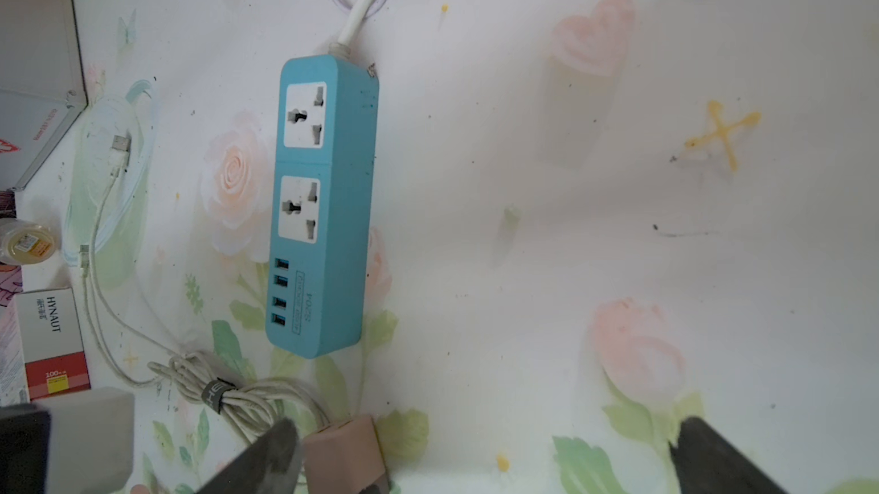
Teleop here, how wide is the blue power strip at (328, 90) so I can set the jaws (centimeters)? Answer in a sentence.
A gripper closing on the blue power strip at (328, 90) needs an opening of about 5.6 cm.

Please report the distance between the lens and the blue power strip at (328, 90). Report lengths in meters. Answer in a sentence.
The range from the camera to the blue power strip at (328, 90) is 0.209 m.

